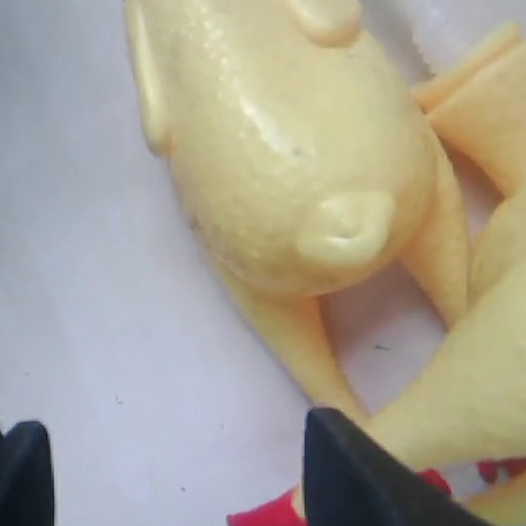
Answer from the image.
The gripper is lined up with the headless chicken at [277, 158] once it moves 0.028 metres to the right and 0.045 metres up.
